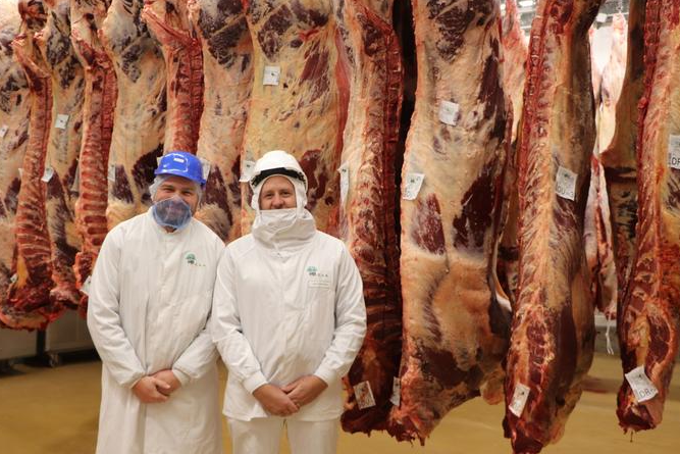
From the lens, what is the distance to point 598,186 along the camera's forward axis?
5.02m

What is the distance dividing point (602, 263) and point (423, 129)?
2648mm

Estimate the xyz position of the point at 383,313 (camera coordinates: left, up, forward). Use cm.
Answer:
(-19, -37, 326)

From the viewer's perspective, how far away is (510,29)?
462cm

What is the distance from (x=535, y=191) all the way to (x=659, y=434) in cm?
376

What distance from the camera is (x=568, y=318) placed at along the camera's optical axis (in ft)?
8.74

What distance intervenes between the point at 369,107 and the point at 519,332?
1125mm

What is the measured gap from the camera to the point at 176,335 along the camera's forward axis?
3173 mm

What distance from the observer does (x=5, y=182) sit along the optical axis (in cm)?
606

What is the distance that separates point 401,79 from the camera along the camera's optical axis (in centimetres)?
323

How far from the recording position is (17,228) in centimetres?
563

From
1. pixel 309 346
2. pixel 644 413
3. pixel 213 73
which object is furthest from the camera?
pixel 213 73

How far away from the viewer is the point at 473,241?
2990 mm

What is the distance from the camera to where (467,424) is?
5.85 m

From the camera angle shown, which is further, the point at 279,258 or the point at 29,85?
the point at 29,85

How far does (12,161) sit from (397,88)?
3995mm

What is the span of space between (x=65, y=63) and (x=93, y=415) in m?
2.91

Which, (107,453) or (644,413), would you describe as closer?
(644,413)

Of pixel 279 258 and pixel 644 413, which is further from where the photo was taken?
pixel 279 258

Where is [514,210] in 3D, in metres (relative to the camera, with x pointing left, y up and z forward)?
(-0.85, 0.08, 3.76)

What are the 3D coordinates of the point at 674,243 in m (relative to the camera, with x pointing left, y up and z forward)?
(-1.03, -0.05, 2.39)

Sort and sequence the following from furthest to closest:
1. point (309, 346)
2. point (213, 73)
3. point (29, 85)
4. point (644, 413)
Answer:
1. point (29, 85)
2. point (213, 73)
3. point (309, 346)
4. point (644, 413)

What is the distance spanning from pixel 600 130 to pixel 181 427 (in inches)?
154
